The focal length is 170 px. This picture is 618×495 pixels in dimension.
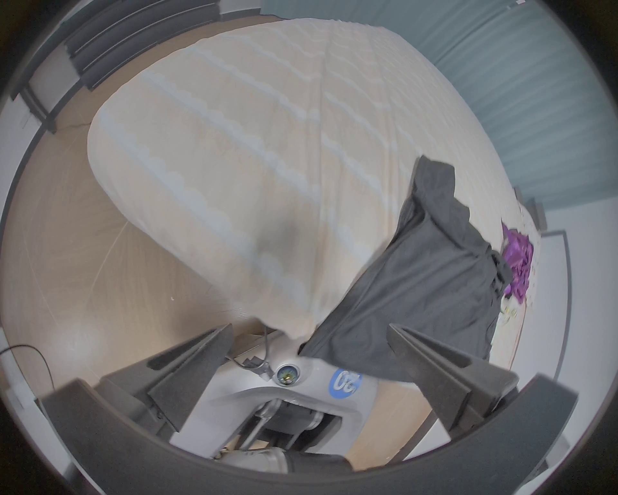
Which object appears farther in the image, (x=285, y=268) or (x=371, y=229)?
(x=371, y=229)

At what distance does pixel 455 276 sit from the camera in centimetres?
20.8

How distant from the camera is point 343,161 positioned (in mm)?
171

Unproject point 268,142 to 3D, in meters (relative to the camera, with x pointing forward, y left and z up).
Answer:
(0.145, 0.039, 0.102)

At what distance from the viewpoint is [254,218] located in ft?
0.45

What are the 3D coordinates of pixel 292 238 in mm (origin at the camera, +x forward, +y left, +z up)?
(146, 13, 8)

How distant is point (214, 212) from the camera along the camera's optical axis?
0.13m

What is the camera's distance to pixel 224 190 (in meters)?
0.13

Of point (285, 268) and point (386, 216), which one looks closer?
point (285, 268)

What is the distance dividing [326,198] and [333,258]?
58mm

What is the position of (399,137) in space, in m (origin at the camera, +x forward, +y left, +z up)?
(0.208, -0.141, 0.169)

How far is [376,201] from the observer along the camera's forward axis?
0.588 feet

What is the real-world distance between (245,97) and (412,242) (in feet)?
0.84

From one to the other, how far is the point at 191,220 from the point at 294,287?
0.11 meters

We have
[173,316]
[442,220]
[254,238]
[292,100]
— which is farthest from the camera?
[173,316]

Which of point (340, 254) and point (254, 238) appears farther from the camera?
point (340, 254)

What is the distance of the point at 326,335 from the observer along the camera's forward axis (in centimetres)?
15.2

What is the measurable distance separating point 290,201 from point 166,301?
574mm

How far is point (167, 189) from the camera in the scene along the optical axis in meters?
0.12

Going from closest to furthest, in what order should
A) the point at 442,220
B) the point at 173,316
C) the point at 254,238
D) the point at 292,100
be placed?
the point at 254,238 → the point at 292,100 → the point at 442,220 → the point at 173,316

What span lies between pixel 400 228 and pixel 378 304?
0.312ft

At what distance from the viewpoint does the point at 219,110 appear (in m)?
0.13

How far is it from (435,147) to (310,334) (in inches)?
15.26
